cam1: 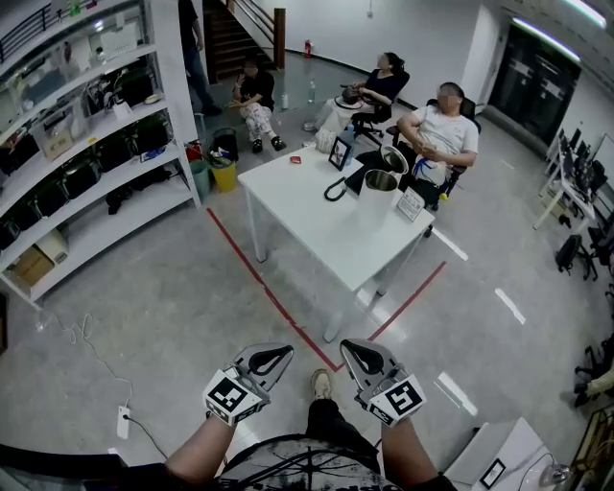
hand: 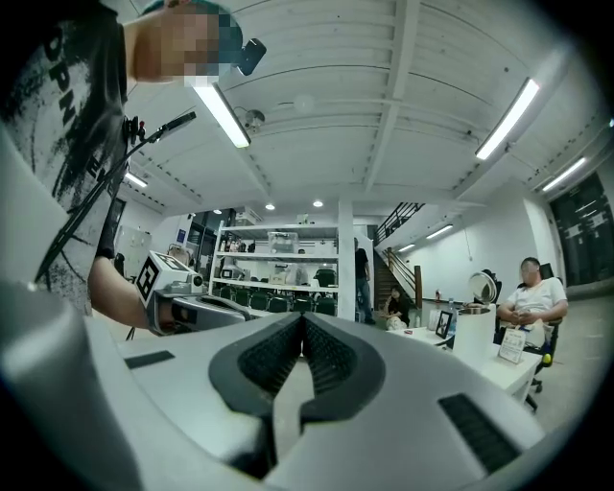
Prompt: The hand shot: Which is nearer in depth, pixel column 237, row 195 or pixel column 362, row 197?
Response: Pixel column 362, row 197

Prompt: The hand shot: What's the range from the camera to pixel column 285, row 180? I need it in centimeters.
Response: Roughly 260 cm

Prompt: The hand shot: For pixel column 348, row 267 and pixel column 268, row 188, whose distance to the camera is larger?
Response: Pixel column 268, row 188

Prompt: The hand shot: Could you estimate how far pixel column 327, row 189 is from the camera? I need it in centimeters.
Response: Roughly 269 cm

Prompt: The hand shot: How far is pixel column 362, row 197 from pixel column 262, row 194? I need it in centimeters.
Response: Roughly 194 cm

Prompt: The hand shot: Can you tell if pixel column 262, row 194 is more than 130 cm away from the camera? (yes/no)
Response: Yes

